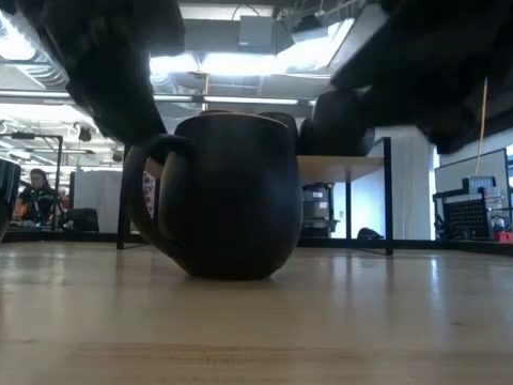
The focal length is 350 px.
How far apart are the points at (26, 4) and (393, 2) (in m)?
0.282
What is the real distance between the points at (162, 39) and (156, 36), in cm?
0.7
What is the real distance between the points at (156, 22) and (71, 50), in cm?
7.1
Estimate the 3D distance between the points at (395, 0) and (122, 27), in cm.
20.5
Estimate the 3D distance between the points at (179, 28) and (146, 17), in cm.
2.9
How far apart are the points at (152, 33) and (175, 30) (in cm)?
2.1
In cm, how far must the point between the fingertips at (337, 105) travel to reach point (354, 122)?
1.8
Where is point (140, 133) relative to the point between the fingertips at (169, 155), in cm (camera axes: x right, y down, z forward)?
-1.8, -1.5, -2.2
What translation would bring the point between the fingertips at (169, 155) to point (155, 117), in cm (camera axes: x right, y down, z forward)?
-0.7, -2.8, -1.9
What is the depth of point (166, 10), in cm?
28.9
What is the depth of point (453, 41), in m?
0.164
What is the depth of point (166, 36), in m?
0.308
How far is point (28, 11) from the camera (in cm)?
27.9
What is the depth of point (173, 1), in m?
0.293
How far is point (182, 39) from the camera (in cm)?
31.6
